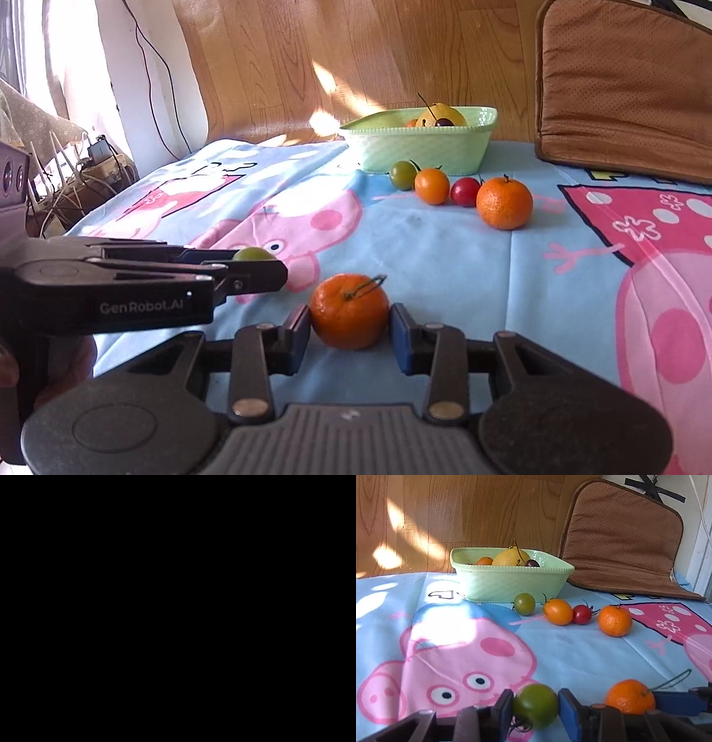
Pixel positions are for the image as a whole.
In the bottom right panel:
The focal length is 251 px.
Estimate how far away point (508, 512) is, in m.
0.47
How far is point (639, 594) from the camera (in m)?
0.47
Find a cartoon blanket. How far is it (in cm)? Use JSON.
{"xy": [366, 641], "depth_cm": 20.9}
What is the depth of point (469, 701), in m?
0.18
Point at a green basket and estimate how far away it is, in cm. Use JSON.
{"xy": [512, 577], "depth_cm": 31.5}
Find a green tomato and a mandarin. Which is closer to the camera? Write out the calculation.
Green tomato: pixel (535, 705), depth ≈ 14.0 cm
Mandarin: pixel (629, 696), depth ≈ 16.3 cm
Compare the depths: 14.0 < 16.3
Answer: green tomato
